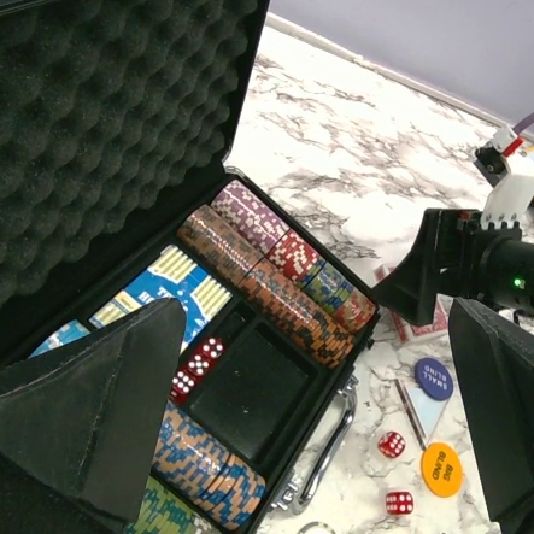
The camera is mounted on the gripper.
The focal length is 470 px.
Moving forward 230 millimetres along where it's aimed, does the hand stay short of the case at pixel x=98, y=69? (Y/N)
N

What is the separation between the fingertips and the orange round button?
About 379 millimetres

In which direction and by how much should the end effector translate sideways to align with the red die at pixel x=398, y=500?
60 millimetres right

How far does the arm still need to advance before the fingertips are even with the red die at pixel x=398, y=500?
About 13 millimetres

How far to the side of the end effector does the case lie?
118 millimetres left

